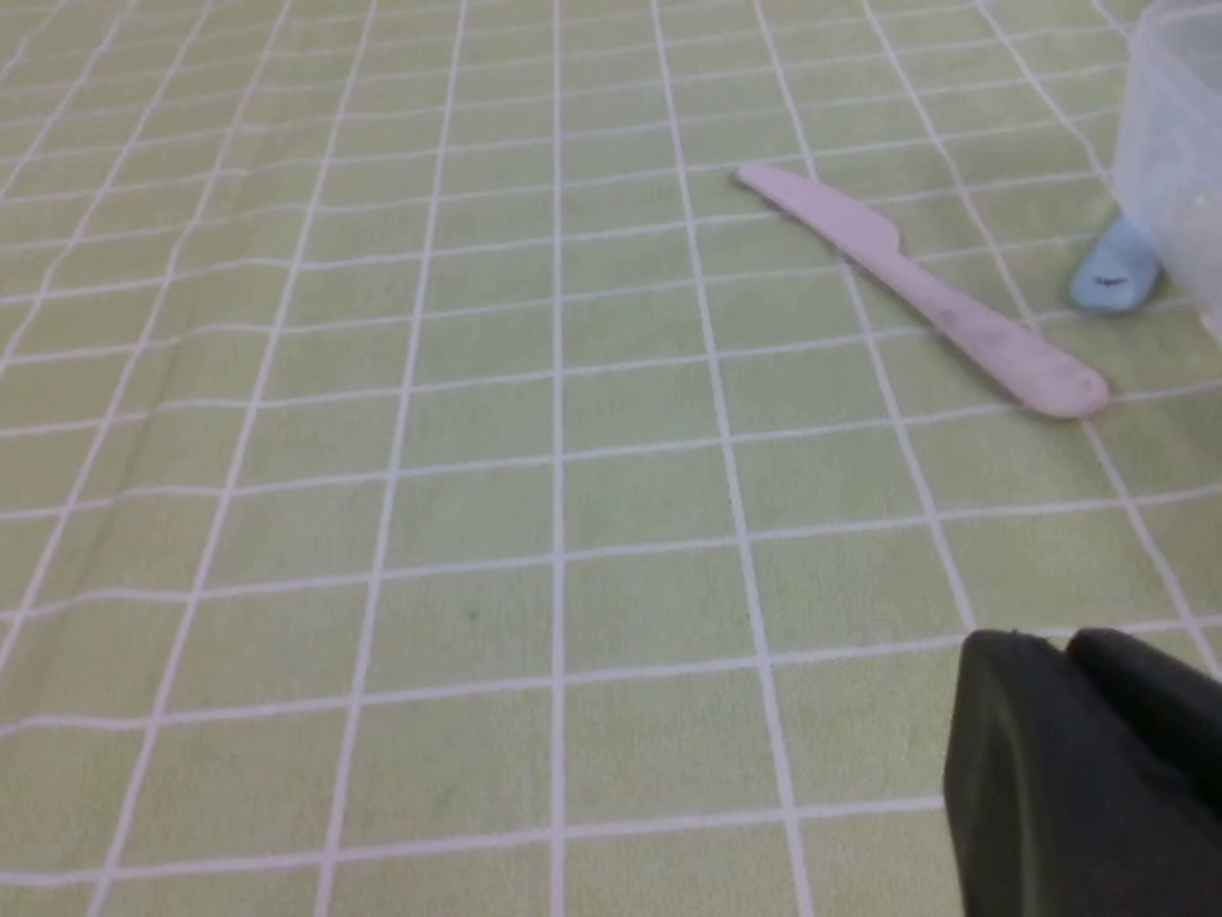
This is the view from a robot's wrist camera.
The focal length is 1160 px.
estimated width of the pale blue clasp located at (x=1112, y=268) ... 2.4 cm
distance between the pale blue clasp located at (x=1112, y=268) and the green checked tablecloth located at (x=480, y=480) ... 20.1 cm
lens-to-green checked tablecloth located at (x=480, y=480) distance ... 33.3 cm
